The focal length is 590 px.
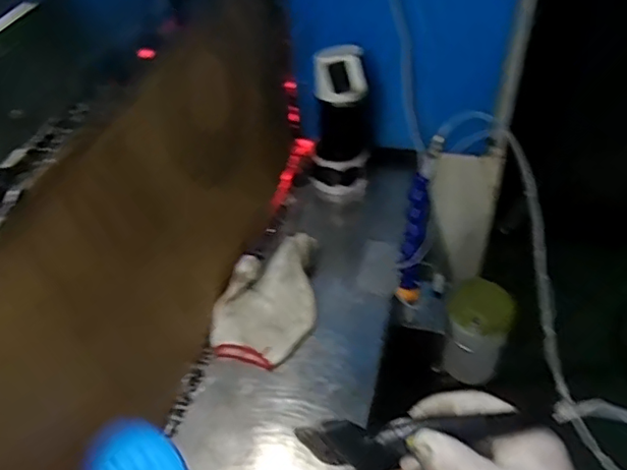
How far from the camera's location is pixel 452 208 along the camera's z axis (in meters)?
0.944

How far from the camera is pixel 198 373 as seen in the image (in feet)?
2.107

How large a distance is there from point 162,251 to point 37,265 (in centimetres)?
16.1

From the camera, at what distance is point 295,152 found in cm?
90.2

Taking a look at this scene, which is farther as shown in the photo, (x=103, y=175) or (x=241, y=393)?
(x=241, y=393)

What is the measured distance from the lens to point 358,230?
86.2cm

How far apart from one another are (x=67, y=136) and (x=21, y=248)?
90 mm

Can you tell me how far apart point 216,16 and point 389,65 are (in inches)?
10.34

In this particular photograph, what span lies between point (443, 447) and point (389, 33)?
57.4 centimetres

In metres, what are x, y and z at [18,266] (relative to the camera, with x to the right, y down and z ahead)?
(-0.200, 0.021, 0.387)

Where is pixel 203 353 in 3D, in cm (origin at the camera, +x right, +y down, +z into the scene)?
(-12.5, 13.4, 65.8)

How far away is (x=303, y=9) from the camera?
0.777 m

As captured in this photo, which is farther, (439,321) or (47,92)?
(439,321)

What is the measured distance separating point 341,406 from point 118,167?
32.4cm

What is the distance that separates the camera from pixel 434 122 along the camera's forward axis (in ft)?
2.746

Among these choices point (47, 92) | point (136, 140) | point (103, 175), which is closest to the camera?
point (47, 92)

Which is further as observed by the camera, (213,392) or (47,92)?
(213,392)

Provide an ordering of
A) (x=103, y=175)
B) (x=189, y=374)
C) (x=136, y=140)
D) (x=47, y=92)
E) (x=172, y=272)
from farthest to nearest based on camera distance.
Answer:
(x=189, y=374) > (x=172, y=272) > (x=136, y=140) > (x=103, y=175) > (x=47, y=92)

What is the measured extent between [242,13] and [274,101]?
143 millimetres

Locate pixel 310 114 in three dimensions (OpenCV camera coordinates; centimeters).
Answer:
(-0.4, -17.8, 87.1)

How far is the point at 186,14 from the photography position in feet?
1.922

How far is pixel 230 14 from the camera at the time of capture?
0.672 metres

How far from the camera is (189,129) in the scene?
0.608 meters
